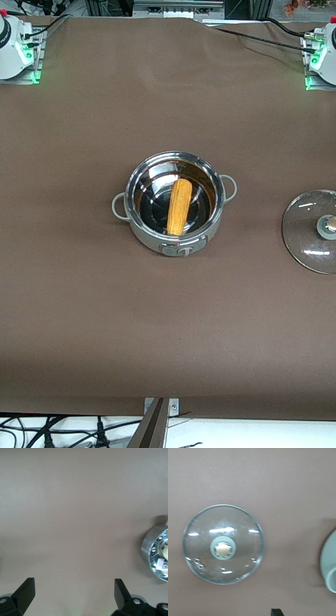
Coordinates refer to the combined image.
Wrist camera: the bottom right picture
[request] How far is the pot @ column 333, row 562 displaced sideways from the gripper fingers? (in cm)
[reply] From here, 29.0 centimeters right.
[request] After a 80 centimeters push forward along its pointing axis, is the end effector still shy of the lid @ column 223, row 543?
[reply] nope
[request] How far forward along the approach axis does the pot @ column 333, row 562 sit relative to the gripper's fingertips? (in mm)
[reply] 341 millimeters ahead.
